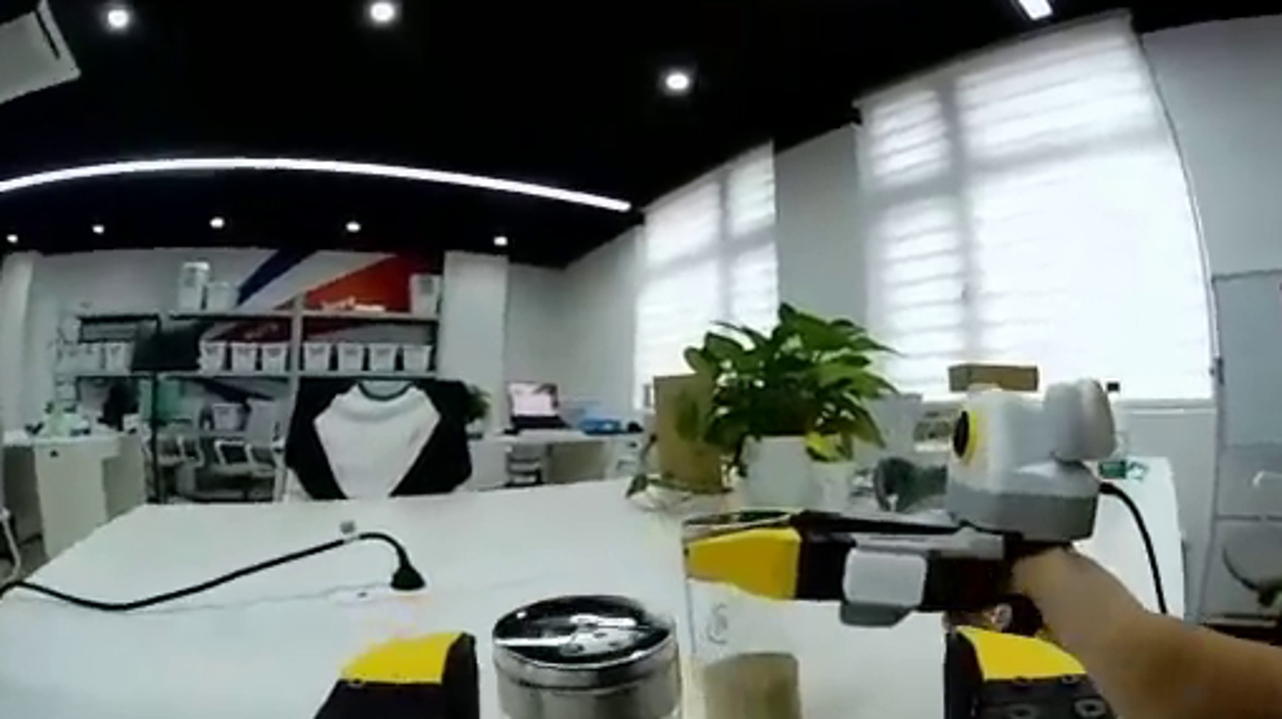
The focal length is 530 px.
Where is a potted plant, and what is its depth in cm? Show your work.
Pixel: (796, 384)
Opposite edges: (725, 454), (855, 323)
Apparent size = sqrt((855 - 725)^2 + (454 - 323)^2) = 185 px
Physical size ≈ 32.6 cm
Depth = focal length * physical size / apparent size = 530 * 32.6 / 185 = 93.4 cm
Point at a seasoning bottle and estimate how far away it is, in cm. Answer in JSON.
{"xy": [589, 682], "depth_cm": 11.5}
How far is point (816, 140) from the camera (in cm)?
288.4
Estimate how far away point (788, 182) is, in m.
3.07
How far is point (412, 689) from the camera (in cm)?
7.3
